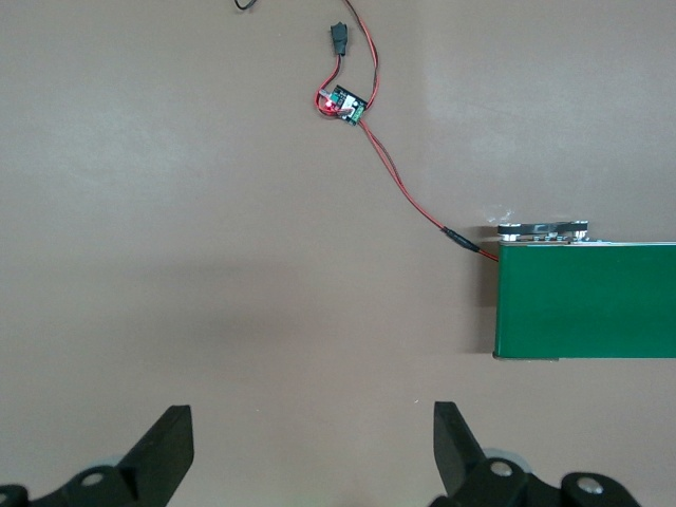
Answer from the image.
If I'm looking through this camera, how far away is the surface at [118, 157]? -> roughly 59.1 centimeters
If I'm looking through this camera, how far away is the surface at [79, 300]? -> roughly 63.3 centimeters
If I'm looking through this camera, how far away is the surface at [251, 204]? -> roughly 59.1 centimeters
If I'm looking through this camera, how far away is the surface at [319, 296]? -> roughly 60.8 centimeters
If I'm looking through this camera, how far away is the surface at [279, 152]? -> roughly 57.6 centimeters
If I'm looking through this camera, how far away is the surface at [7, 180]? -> roughly 60.7 centimeters
